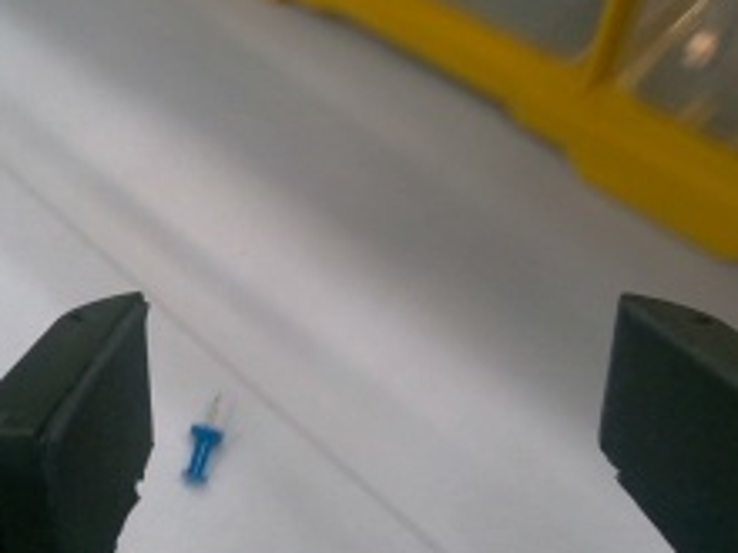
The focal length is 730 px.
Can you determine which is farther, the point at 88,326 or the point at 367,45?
the point at 367,45

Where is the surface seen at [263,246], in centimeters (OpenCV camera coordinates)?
(-3.3, -0.9, 22.4)

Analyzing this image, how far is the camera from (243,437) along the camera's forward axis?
7.45 inches

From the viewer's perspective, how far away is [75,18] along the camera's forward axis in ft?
0.94

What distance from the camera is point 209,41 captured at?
27.9 cm

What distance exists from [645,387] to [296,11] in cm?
23.5

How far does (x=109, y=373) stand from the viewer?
80 millimetres

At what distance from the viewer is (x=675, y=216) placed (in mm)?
219

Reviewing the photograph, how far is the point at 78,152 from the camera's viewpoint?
24.7 cm

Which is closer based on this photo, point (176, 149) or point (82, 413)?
point (82, 413)

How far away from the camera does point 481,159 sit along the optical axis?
0.24 meters

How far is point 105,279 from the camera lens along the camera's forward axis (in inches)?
8.55

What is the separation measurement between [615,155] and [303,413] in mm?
117

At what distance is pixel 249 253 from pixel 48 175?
7.9cm

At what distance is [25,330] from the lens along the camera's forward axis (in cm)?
20.7

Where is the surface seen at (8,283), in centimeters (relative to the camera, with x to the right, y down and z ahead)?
(-11.1, 0.2, 21.6)

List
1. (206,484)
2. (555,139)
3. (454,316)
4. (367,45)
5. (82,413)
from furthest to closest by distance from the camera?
(367,45), (555,139), (454,316), (206,484), (82,413)

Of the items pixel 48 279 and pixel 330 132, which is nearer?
pixel 48 279

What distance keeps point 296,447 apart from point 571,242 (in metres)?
0.10

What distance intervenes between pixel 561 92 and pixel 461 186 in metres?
0.04

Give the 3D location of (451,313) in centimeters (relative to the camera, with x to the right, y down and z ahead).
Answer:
(2.3, 1.1, 21.1)

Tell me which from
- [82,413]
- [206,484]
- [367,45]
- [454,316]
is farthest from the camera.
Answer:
[367,45]

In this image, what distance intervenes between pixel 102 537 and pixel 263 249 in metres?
0.15
